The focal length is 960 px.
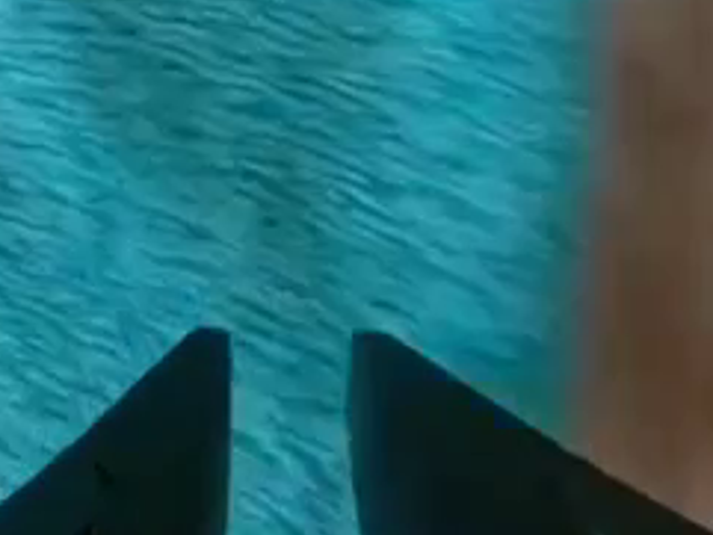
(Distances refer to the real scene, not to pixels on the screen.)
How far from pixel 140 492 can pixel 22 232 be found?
6.8 centimetres

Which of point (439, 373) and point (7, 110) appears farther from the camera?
point (7, 110)

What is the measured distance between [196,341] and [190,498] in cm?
3.5

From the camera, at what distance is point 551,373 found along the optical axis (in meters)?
0.120

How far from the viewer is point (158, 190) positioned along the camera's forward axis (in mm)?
121

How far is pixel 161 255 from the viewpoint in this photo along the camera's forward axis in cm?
12.2

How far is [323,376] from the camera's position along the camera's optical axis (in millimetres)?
122

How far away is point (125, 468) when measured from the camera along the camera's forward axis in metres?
0.070

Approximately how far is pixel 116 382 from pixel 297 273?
0.028 m

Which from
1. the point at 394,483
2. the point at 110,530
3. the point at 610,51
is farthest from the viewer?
the point at 610,51

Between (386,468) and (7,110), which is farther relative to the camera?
(7,110)

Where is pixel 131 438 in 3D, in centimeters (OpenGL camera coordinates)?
(-1.8, -1.3, -7.4)

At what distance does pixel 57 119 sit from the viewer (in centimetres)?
12.2

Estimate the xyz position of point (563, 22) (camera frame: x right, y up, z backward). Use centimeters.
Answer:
(2.4, 2.9, -11.5)

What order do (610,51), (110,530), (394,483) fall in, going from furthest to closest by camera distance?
(610,51) → (394,483) → (110,530)

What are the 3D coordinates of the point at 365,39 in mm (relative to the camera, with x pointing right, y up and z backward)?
(1, 28, -117)

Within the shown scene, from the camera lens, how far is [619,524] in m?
0.068

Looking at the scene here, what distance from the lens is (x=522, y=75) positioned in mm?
116

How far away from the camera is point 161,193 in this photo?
0.121 metres

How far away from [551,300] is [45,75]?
7.0cm

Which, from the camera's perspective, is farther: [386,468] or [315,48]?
[315,48]

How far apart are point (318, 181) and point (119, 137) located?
27 mm
